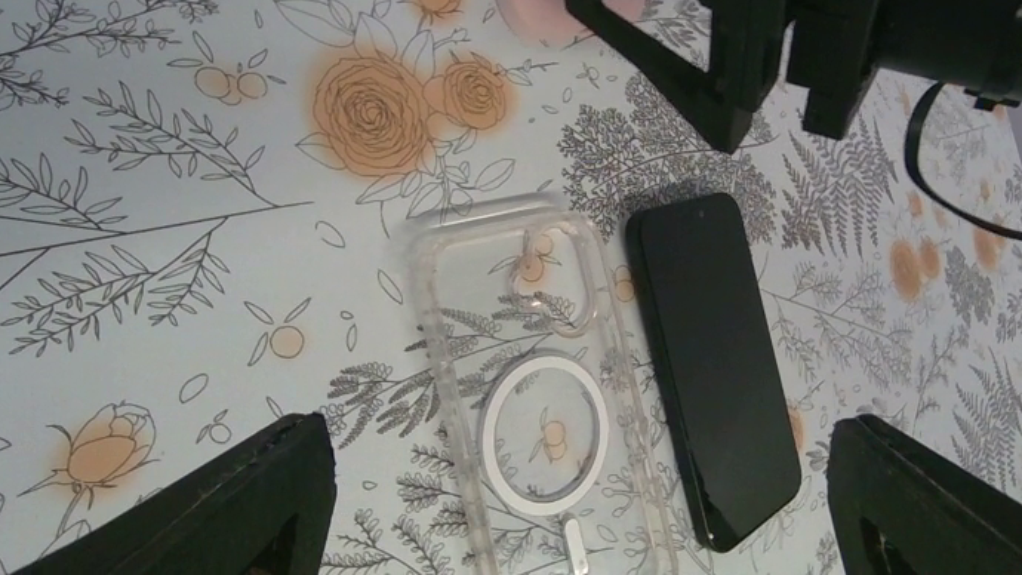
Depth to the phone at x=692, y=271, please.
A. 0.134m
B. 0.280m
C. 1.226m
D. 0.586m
B.
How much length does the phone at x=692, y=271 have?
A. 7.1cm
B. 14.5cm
B.
